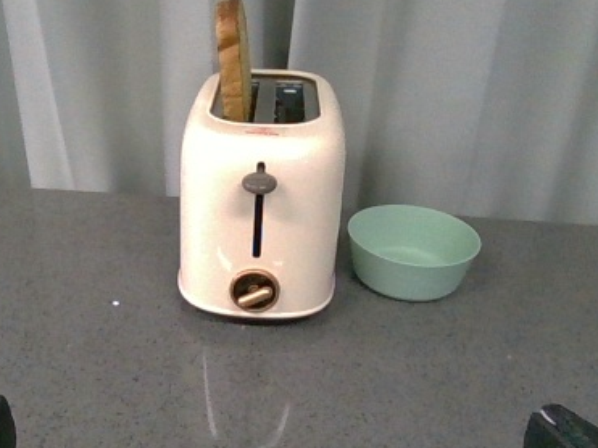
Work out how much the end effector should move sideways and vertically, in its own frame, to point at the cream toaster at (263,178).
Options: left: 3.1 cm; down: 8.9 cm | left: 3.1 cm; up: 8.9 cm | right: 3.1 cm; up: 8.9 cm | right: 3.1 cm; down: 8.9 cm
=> right: 3.1 cm; down: 8.9 cm
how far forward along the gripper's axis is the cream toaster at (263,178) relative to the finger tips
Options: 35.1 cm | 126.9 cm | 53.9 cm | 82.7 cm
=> 35.1 cm
